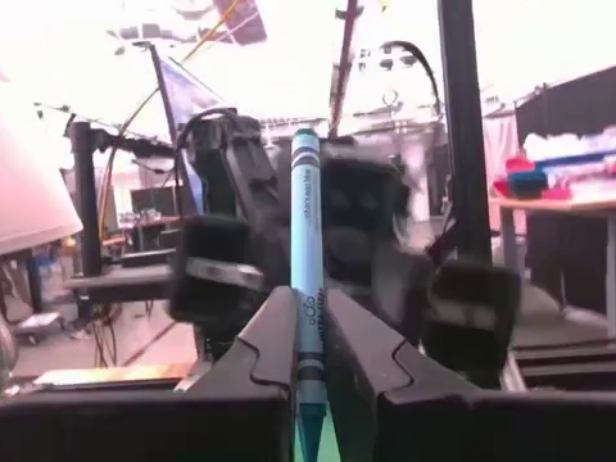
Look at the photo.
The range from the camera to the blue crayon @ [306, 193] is 0.12 m.
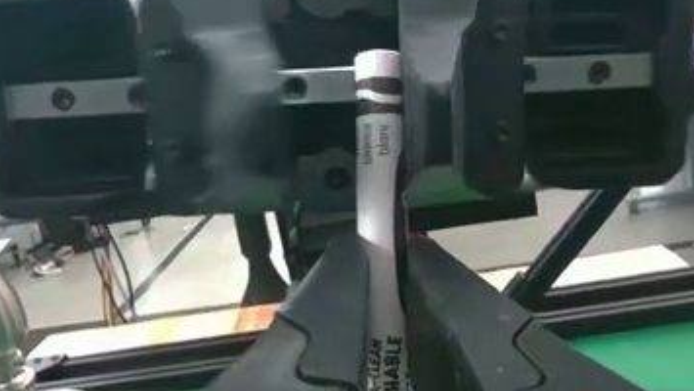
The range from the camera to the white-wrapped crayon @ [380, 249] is 0.10 m.
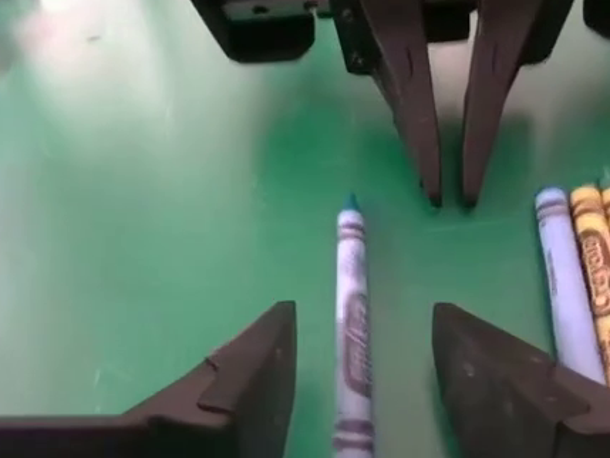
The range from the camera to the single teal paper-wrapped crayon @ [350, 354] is 0.11 m.
